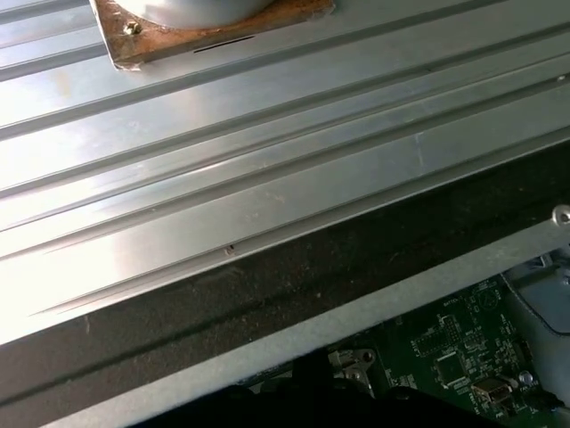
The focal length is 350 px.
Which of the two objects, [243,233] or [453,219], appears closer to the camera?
[453,219]

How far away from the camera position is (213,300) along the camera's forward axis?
0.185 feet

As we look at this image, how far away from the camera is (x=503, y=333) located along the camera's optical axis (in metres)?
0.21

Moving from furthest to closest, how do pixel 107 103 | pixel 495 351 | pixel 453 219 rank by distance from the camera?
1. pixel 107 103
2. pixel 495 351
3. pixel 453 219

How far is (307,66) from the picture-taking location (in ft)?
0.83

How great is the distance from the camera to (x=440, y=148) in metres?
0.26

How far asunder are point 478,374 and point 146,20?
1.024 ft

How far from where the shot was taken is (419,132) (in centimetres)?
25.5

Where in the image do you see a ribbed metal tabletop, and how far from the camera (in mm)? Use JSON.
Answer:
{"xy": [267, 161], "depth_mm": 241}

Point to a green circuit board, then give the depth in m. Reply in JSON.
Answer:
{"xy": [454, 356], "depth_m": 0.210}

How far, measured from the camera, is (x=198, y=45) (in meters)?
0.24

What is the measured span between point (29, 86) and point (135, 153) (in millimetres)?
84

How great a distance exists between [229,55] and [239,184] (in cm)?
9.3

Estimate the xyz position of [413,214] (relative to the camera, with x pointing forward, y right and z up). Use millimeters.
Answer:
(62, 23, 1)

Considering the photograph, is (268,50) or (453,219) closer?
(453,219)

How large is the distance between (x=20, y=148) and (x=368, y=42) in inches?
9.89

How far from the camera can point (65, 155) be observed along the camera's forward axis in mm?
227

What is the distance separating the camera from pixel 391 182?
247 mm

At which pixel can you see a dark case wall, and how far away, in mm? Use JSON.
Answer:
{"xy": [267, 285], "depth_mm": 57}

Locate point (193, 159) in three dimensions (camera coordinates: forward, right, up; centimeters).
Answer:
(23.6, -6.1, 4.0)
